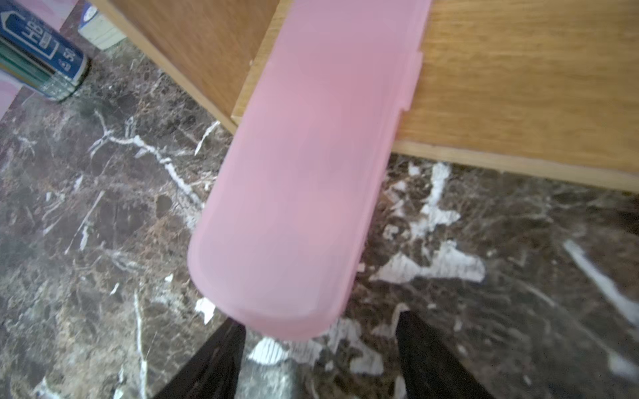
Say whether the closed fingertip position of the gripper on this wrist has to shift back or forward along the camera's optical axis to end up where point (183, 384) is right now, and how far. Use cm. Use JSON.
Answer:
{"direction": "back", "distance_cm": 3.2}

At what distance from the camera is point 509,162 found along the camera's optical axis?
0.304 ft

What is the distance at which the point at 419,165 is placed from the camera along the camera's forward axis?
12.0cm

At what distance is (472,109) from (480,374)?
10.3 centimetres

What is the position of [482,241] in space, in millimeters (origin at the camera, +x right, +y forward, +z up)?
(76, 102, -17)

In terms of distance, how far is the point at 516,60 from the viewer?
9.9 centimetres

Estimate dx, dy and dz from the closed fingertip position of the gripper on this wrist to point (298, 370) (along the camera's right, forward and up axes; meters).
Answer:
(-0.009, 0.014, -0.027)

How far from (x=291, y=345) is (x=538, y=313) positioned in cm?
10.8

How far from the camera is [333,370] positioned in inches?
4.13

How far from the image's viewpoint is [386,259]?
0.367 feet

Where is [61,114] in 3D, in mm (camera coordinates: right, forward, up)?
(-287, 251, 90)

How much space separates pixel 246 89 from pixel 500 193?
0.492 feet

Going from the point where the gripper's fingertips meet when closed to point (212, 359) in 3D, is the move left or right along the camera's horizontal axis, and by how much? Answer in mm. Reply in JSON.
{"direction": "left", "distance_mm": 34}

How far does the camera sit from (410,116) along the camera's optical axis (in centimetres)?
10.7

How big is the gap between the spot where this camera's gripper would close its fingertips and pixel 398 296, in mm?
41

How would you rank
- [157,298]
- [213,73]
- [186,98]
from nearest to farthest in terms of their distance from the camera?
[213,73], [157,298], [186,98]

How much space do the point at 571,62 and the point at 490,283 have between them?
0.303 feet

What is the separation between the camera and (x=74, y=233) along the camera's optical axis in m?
0.19

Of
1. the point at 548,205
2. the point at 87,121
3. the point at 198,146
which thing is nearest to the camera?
the point at 548,205

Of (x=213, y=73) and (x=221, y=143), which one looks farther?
(x=221, y=143)

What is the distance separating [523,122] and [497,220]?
4.0cm

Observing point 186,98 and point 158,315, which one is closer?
point 158,315

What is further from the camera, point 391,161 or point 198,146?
point 198,146

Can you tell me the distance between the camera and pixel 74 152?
0.22 meters

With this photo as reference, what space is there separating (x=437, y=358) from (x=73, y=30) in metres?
0.51

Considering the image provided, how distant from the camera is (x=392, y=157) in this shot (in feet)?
0.41

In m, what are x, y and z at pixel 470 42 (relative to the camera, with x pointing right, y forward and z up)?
(0.074, 0.108, 0.071)
